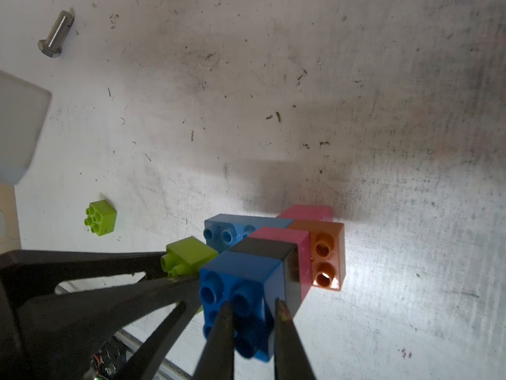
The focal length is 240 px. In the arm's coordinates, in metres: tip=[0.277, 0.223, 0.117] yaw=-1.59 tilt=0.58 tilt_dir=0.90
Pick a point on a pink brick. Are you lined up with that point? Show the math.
Pink brick: pixel (299, 212)
Where the gripper would land: (256, 317)
Error right in the image ≈ -0.015 m, ignoring height (the point only appears right of the landing spot because of the viewpoint)
Error up in the image ≈ 0.017 m
Image right, in the arm's axes = (cos(yaw), sin(yaw)) = (cos(-1.59), sin(-1.59)) = (-0.019, -1.000)
Image up, in the arm's axes = (-sin(yaw), cos(yaw)) = (1.000, -0.019)
Move = error right × image right + error up × image up = -0.015 × (-0.019, -1.000) + 0.017 × (1.000, -0.019) = (0.017, 0.015) m
Goal = tip + move = (0.277, 0.223) + (0.017, 0.015) = (0.294, 0.238) m
Length of the move = √(0.017² + 0.015²) = 0.023 m
Lined up (within 0.02 m)? 0.023 ≥ 0.02, so no
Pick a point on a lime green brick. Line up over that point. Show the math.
Lime green brick: pixel (101, 215)
Where the gripper would land: (256, 317)
Error right in the image ≈ -0.278 m
Error up in the image ≈ -0.020 m, ignoring height (the point only appears above the landing spot because of the viewpoint)
Image right, in the arm's axes = (cos(yaw), sin(yaw)) = (cos(-1.59), sin(-1.59)) = (-0.019, -1.000)
Image up, in the arm's axes = (-sin(yaw), cos(yaw)) = (1.000, -0.019)
Move = error right × image right + error up × image up = -0.278 × (-0.019, -1.000) + (-0.020) × (1.000, -0.019) = (-0.015, 0.278) m
Goal = tip + move = (0.277, 0.223) + (-0.015, 0.278) = (0.262, 0.501) m
Length of the move = √((-0.015)² + 0.278²) = 0.278 m
Lined up before the move (within 0.02 m)? 0.278 ≥ 0.02, so no
